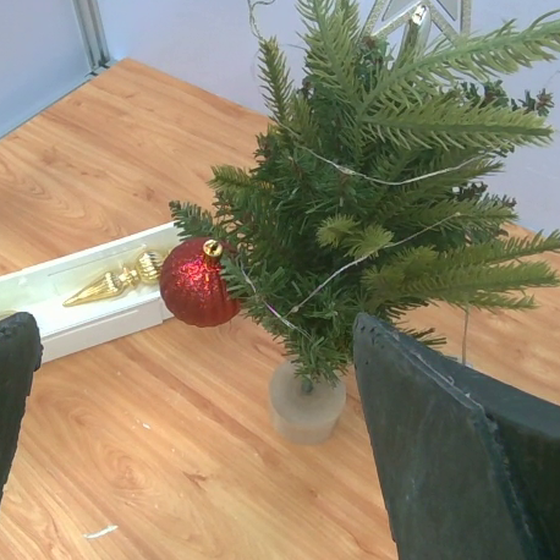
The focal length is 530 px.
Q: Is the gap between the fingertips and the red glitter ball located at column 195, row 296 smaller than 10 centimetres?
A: No.
